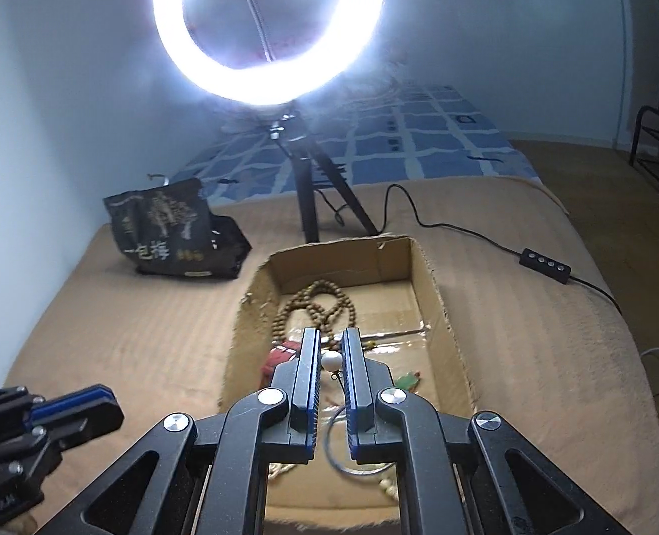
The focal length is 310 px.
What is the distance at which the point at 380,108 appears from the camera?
97.6 cm

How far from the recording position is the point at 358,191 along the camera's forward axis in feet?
1.734

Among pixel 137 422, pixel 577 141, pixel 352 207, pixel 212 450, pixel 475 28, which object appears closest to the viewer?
pixel 212 450

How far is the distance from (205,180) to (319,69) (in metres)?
0.622

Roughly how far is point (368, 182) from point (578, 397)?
19.58 inches

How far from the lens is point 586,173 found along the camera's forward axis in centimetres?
103.4

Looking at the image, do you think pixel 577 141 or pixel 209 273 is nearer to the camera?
pixel 209 273

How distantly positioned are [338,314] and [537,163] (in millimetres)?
1396

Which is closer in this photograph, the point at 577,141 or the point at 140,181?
the point at 140,181

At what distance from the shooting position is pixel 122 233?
1.409 feet

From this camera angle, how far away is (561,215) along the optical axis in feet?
1.265

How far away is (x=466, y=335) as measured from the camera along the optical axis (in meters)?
0.281

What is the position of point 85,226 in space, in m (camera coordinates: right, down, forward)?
(-0.607, -0.097, 0.584)

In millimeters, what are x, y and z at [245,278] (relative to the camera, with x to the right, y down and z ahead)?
(-116, 16, 415)

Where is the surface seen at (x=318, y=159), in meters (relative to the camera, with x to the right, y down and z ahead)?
(-0.012, -0.124, 0.338)

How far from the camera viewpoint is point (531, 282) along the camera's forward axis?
306 millimetres

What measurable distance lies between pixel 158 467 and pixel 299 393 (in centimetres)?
4.5

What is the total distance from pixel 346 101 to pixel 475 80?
0.788 meters

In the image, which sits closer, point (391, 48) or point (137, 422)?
point (137, 422)

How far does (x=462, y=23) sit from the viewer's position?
100.8 centimetres

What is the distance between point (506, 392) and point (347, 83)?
1031mm

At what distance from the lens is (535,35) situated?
938 millimetres

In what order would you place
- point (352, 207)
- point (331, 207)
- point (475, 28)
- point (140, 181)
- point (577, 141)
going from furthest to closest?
point (577, 141), point (475, 28), point (140, 181), point (331, 207), point (352, 207)
